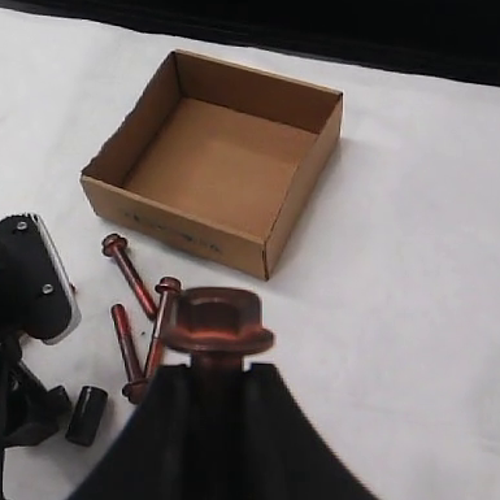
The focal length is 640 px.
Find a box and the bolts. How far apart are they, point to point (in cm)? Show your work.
Box: pixel (181, 230), depth ≈ 44.9 cm
Bolts: pixel (131, 277), depth ≈ 45.5 cm
Offset in the image plane ≈ 4.9 cm
Depth offset = 45.5 − 44.9 = 0.6 cm
Distance = √(offset in the image plane² + depth offset²) = √(4.9² + 0.6²) = 4.9 cm
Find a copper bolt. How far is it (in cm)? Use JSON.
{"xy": [217, 326], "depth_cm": 10.6}
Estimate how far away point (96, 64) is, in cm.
59.8
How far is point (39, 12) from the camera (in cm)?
65.2
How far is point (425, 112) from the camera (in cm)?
52.8
